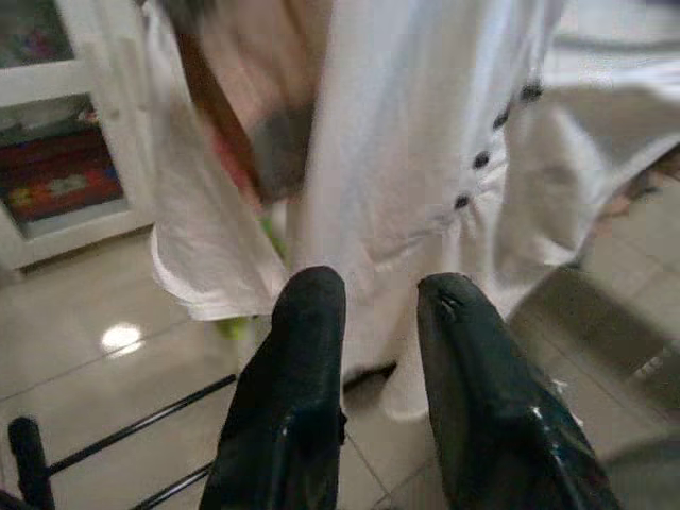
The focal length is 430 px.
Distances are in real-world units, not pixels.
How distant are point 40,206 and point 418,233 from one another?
1.056 metres

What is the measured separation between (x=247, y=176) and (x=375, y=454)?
28.95 inches

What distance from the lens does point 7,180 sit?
38.57 inches

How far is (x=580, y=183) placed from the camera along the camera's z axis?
0.280m

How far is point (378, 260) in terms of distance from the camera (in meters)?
0.303

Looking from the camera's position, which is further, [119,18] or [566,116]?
[119,18]

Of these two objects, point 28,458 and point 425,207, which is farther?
point 28,458

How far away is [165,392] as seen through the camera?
33.33 inches

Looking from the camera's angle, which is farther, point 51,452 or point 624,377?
point 624,377

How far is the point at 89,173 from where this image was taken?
3.499ft

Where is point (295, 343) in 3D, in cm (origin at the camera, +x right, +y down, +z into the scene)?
(-0.8, 1.4, 7.0)

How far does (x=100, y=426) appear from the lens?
801 millimetres

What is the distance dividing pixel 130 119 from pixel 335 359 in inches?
38.91

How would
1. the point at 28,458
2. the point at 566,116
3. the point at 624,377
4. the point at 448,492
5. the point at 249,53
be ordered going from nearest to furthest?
the point at 448,492, the point at 249,53, the point at 566,116, the point at 28,458, the point at 624,377

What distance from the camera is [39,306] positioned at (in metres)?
0.948

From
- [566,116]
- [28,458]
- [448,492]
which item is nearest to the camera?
[448,492]

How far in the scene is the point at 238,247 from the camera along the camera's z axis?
320mm

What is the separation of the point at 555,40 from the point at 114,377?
924mm

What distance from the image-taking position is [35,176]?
1019 millimetres

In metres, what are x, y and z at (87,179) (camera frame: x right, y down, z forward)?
(-0.637, -0.192, 1.066)

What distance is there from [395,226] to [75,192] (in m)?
1.041

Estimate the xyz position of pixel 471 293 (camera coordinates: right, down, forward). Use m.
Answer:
(0.024, 0.007, 0.081)

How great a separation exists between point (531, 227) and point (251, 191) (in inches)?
7.98
